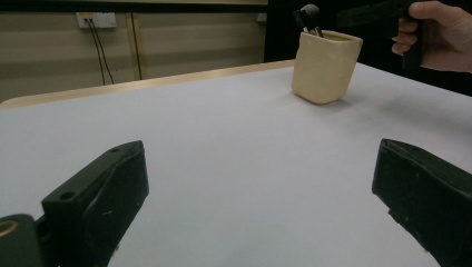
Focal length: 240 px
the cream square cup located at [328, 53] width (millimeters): 96
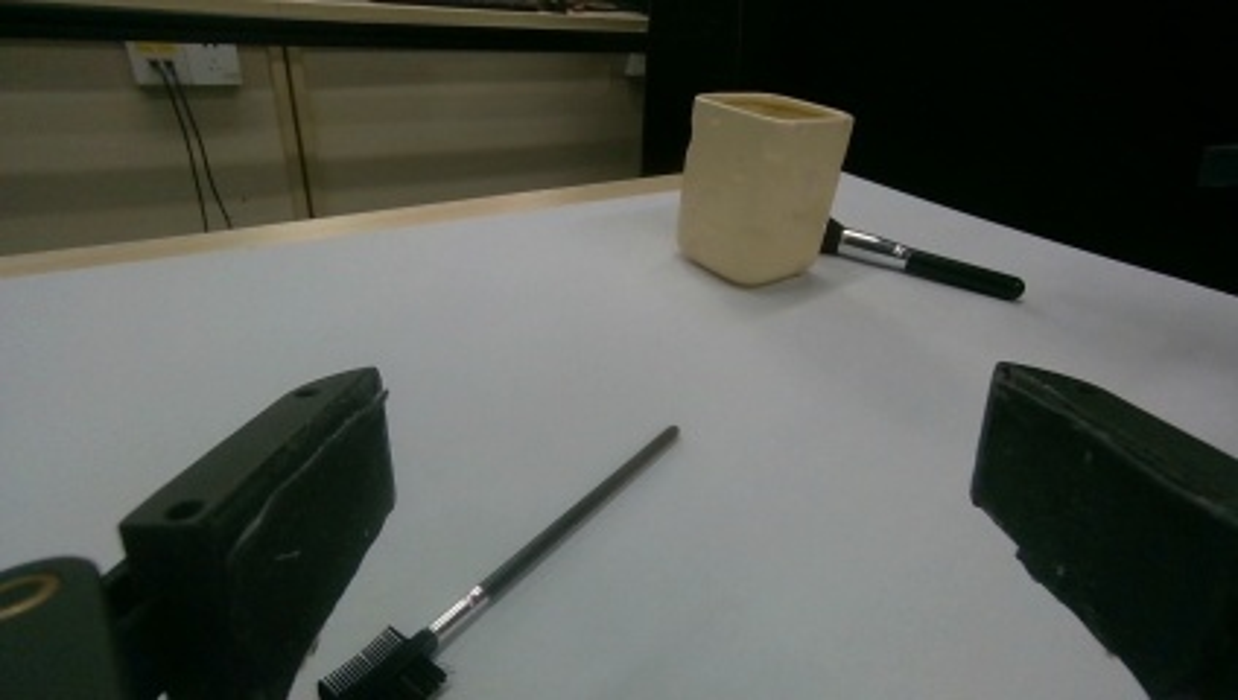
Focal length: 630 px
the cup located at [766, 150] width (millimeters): 98
